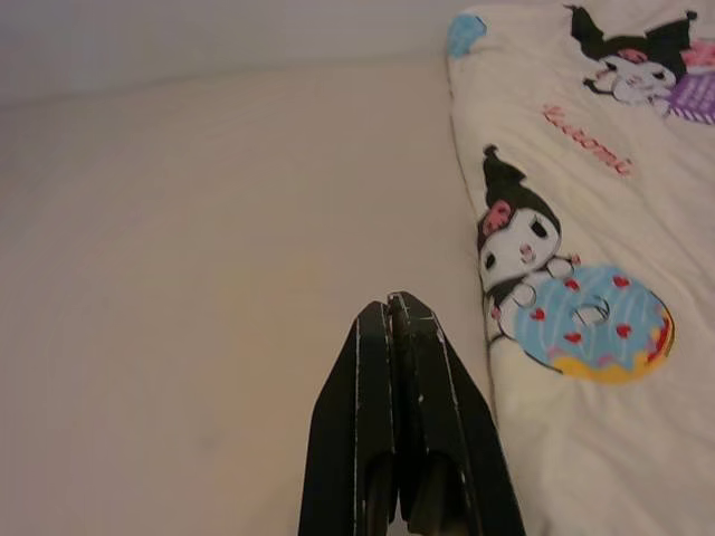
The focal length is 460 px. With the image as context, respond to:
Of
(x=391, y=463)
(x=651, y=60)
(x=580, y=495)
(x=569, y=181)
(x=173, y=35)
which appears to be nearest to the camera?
(x=391, y=463)

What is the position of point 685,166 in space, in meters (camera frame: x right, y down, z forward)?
(0.380, -0.118, 0.537)

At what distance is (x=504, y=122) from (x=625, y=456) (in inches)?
16.30

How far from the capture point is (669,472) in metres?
0.328

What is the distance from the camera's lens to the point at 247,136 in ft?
2.474

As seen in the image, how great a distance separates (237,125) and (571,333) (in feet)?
2.031

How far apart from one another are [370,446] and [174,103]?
922 mm

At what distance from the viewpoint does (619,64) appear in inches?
26.23

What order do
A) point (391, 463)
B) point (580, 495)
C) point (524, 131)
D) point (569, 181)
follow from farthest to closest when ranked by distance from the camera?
point (524, 131)
point (569, 181)
point (580, 495)
point (391, 463)

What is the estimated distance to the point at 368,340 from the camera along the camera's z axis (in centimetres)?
8.6

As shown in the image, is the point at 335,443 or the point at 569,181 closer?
the point at 335,443

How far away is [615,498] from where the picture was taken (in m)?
0.309

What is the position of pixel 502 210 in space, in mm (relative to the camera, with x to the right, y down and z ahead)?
(150, -61, 487)

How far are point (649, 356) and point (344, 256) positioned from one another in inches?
12.28

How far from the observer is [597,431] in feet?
1.122

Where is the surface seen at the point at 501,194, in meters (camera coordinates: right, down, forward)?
(0.155, -0.080, 0.505)

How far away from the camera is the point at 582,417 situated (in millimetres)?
349

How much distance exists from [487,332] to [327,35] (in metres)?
0.655

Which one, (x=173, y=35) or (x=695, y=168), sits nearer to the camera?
(x=695, y=168)

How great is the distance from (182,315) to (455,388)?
0.475 meters

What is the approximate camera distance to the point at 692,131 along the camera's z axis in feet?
1.880

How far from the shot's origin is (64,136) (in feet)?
2.817

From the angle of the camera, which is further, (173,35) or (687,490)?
(173,35)
